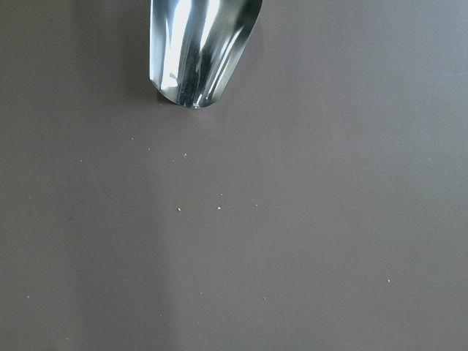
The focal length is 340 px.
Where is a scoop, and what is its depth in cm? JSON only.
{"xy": [198, 44], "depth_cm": 30.7}
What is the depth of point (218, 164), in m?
0.335
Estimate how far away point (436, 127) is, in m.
0.343
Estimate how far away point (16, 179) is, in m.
0.327
